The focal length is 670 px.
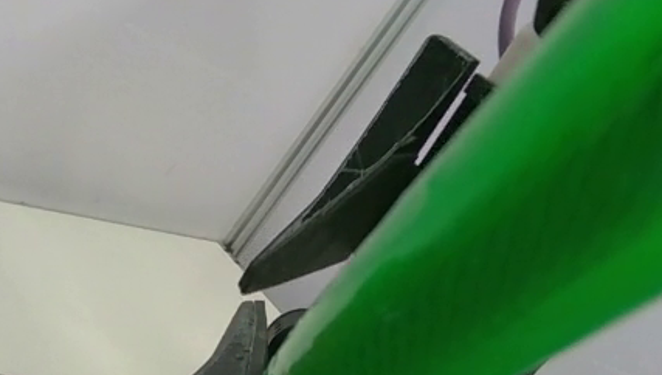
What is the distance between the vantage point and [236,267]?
101.3cm

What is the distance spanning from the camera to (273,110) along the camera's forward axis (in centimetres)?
100.6

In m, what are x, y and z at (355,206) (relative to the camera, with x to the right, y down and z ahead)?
(0.009, 0.007, 0.253)

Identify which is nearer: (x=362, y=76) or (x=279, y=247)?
(x=279, y=247)

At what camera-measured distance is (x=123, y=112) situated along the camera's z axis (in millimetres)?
816

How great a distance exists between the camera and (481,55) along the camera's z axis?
39.08 inches

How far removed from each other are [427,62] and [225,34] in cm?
63.5

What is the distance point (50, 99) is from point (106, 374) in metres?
0.323

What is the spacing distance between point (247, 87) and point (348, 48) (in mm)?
188

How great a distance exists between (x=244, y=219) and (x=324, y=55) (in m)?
0.303

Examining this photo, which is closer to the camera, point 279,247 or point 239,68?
point 279,247

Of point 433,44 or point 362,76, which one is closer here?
point 433,44

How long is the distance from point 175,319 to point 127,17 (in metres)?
0.343

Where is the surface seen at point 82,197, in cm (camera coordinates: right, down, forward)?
(-31.9, 1.3, 85.0)

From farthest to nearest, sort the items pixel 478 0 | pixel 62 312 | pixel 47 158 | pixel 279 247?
pixel 478 0, pixel 47 158, pixel 62 312, pixel 279 247

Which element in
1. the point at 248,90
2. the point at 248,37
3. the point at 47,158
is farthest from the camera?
the point at 248,90

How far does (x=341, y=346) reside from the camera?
72mm

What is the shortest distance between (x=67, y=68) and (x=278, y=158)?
1.359ft

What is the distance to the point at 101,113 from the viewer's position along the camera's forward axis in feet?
2.611

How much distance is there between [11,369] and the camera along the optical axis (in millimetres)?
517

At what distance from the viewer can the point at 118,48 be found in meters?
0.761

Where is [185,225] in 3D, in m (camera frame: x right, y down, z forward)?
(-0.225, 0.059, 1.023)

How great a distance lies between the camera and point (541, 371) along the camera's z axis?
33.73 inches
